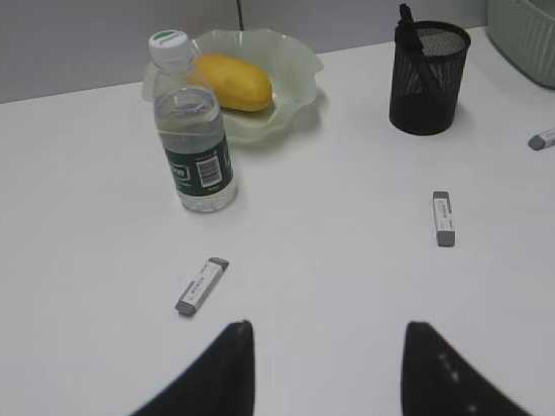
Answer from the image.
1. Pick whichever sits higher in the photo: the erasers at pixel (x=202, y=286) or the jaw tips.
the erasers at pixel (x=202, y=286)
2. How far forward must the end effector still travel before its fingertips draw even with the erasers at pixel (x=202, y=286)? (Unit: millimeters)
281mm
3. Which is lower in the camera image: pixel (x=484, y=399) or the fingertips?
pixel (x=484, y=399)
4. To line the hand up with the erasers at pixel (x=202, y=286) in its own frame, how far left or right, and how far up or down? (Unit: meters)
left: 0.103m / down: 0.131m
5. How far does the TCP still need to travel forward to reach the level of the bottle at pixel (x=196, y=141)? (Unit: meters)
0.339m
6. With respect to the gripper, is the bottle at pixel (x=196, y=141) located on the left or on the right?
left
